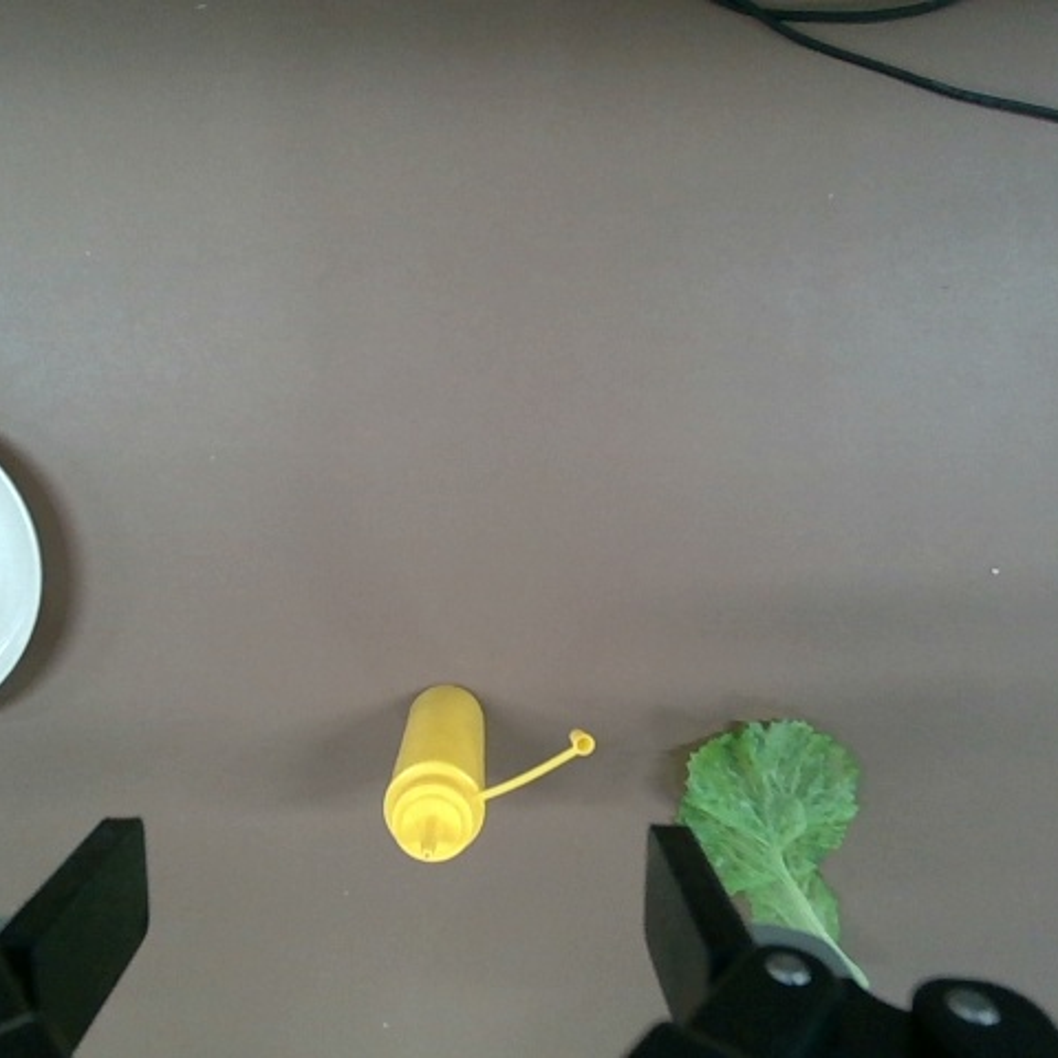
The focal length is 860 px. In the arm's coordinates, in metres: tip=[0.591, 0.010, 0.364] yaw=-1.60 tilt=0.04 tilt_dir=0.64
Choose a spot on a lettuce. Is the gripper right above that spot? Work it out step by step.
Lettuce: pixel (770, 803)
Where the gripper would land: (451, 580)
Error right in the image ≈ 0.194 m
Error up in the image ≈ -0.137 m
Image right, in the arm's axes = (cos(yaw), sin(yaw)) = (cos(-1.60), sin(-1.60)) = (-0.029, -1.000)
Image up, in the arm's axes = (-sin(yaw), cos(yaw)) = (1.000, -0.029)
Move = error right × image right + error up × image up = 0.194 × (-0.029, -1.000) + (-0.137) × (1.000, -0.029) = (-0.143, -0.190) m
New position = tip + move = (0.591, 0.010) + (-0.143, -0.190) = (0.448, -0.180) m
Distance to move = √((-0.143)² + (-0.190)²) = 0.238 m
Lined up (within 0.02 m)? 0.238 ≥ 0.02, so no
